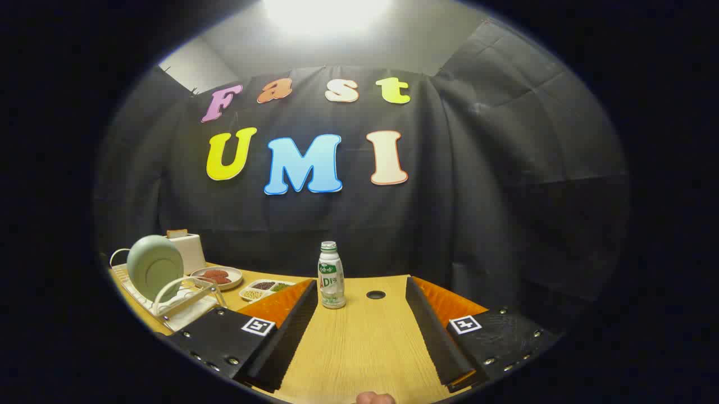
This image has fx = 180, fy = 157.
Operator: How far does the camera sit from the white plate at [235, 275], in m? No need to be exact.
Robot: Roughly 0.50 m.
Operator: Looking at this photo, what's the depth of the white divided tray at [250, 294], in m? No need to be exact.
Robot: Roughly 0.39 m.
